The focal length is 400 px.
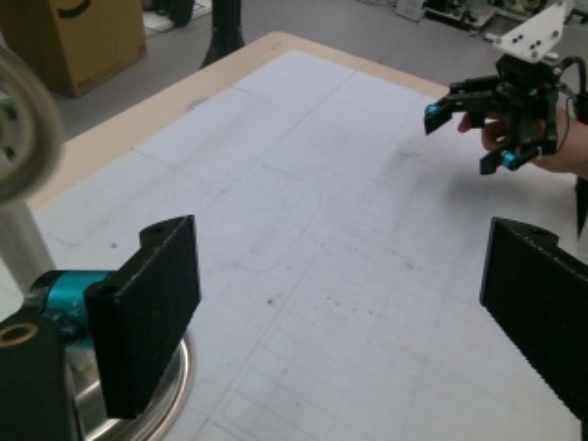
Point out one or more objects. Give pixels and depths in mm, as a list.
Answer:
- shaft [17,243]: 178 mm

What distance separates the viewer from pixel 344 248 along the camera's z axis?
0.401m

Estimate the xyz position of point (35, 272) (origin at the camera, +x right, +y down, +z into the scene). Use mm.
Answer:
(-123, 25, 192)

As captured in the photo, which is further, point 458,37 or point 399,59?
point 458,37

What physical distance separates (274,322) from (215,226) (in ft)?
0.395

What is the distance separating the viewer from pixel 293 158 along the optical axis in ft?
1.633

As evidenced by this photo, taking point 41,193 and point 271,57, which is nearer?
point 41,193

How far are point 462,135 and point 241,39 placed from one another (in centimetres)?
116.9

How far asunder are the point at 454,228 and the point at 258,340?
0.259m

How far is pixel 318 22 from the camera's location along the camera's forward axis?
2708 millimetres

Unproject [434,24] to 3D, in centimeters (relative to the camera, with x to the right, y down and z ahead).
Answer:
(106.8, -148.8, 299.5)

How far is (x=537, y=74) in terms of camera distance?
0.392 meters

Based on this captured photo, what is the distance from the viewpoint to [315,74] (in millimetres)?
675

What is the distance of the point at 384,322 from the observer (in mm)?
346

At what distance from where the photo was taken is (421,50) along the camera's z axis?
8.514 feet

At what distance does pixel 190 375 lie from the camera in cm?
29.2

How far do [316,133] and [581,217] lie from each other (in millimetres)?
365
